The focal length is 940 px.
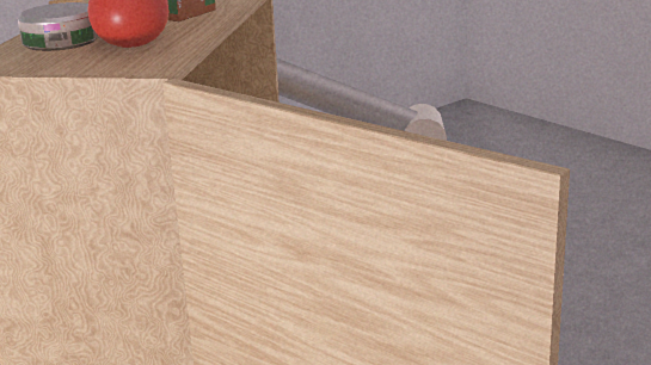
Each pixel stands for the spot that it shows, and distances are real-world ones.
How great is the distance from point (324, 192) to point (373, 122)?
2.083 ft

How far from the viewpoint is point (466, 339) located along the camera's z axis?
72.1 cm

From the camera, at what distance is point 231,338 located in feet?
3.015

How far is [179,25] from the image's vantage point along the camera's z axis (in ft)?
3.468

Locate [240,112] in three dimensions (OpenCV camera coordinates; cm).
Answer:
(-7.3, -6.0, 80.1)

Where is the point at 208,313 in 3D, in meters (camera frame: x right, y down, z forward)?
(-0.116, 0.130, 0.930)

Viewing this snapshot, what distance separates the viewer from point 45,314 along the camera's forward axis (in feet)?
3.275

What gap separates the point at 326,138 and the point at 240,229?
6.08 inches

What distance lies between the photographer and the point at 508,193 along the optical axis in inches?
25.66

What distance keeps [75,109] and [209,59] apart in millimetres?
401

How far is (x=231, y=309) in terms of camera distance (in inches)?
35.56

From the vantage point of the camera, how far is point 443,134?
4.578 feet

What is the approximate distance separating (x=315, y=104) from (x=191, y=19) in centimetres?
33.2

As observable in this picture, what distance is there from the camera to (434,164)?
0.684m
